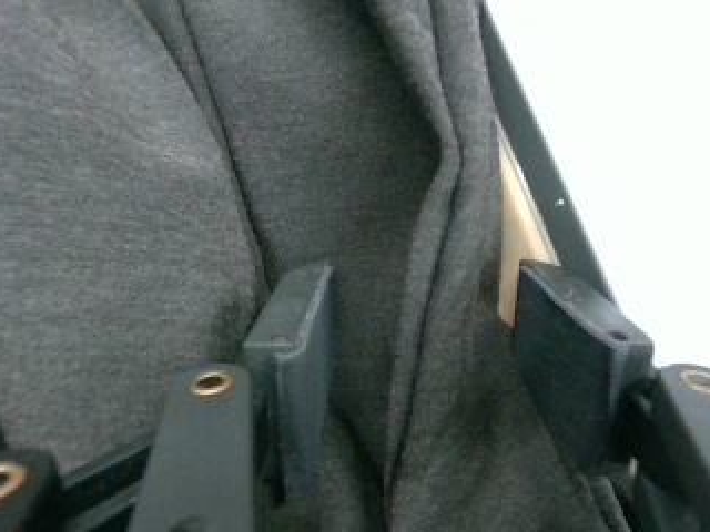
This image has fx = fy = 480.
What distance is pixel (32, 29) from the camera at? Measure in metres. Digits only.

0.080

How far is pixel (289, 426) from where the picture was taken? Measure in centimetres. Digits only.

6.9

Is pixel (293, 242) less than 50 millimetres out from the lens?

Nope

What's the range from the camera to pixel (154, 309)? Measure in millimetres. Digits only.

88

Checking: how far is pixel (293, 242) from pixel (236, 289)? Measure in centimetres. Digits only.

1.7

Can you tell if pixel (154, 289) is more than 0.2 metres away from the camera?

Nope

